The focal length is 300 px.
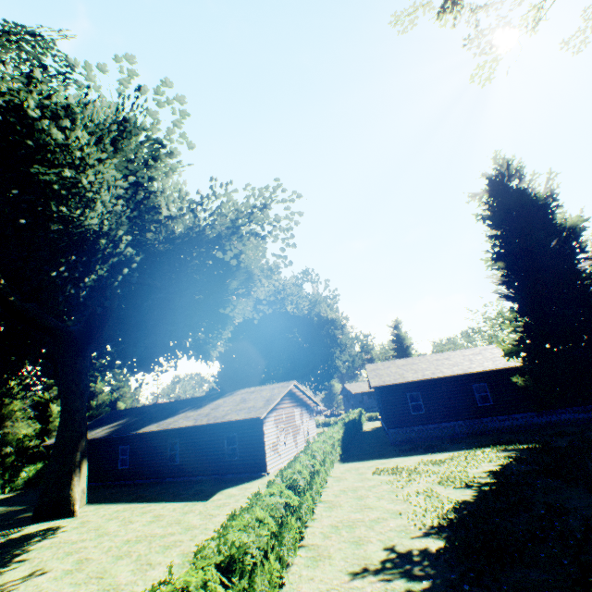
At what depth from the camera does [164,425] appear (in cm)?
2164

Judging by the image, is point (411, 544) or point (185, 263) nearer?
point (411, 544)

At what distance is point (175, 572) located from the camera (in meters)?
8.53

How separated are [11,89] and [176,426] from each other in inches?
775

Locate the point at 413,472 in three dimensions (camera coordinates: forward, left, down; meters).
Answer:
(14.96, -5.91, 8.91)

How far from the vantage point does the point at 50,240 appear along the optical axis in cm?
1274

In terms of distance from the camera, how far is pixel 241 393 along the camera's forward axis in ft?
82.3

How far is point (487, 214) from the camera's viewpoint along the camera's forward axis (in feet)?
81.2

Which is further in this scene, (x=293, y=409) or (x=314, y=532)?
(x=293, y=409)

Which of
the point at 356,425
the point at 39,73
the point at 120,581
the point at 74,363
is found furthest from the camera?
the point at 356,425

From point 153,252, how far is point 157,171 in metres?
4.94

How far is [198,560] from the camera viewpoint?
17.3ft

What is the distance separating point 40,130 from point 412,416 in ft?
90.5

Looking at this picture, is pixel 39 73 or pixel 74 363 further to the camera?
pixel 74 363

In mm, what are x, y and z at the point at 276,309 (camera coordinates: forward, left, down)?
(35656, 2396, 1616)

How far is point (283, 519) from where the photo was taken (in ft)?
26.8

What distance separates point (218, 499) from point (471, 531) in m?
11.7

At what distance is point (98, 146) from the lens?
12.9 meters

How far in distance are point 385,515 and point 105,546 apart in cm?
1044

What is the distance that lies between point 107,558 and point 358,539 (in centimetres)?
851

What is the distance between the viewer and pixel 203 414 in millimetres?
21906

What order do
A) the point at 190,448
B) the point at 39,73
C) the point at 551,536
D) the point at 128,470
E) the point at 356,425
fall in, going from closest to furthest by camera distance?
1. the point at 551,536
2. the point at 39,73
3. the point at 190,448
4. the point at 128,470
5. the point at 356,425

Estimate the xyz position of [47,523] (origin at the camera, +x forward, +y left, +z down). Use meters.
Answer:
(15.20, 12.76, 11.66)
